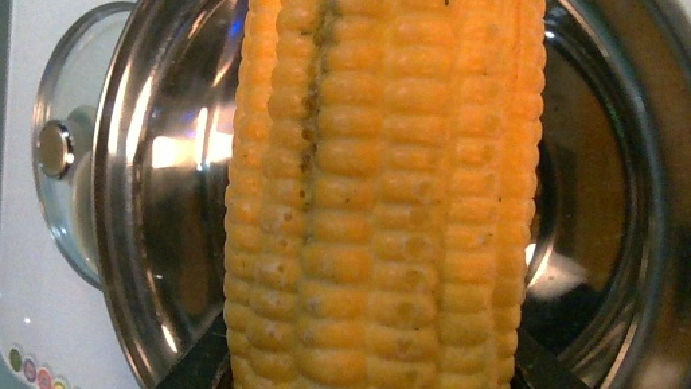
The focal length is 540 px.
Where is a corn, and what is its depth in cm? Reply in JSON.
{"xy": [387, 129], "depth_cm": 6.7}
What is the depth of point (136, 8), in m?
0.224
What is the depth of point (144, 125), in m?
0.250
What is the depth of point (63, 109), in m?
0.474
